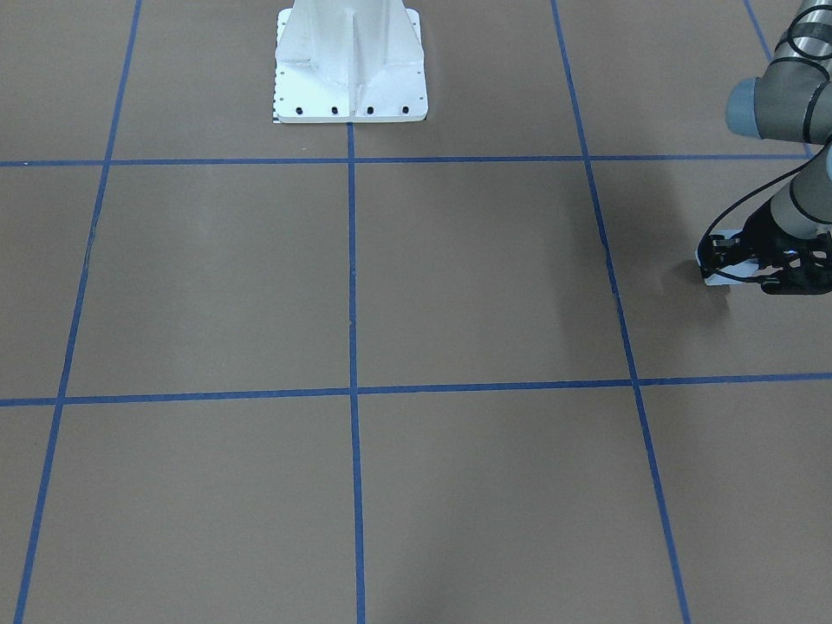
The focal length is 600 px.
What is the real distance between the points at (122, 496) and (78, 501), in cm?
5.3
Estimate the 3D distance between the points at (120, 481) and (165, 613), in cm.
17.3
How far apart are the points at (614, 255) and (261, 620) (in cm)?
72.7
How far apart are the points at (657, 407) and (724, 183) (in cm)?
43.6
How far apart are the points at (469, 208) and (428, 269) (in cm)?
13.1
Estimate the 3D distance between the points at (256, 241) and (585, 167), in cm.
56.3
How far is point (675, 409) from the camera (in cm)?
84.6
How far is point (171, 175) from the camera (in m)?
0.969
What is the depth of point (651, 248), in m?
0.961
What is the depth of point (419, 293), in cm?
90.4
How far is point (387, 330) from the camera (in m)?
0.877
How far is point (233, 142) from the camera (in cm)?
100.6
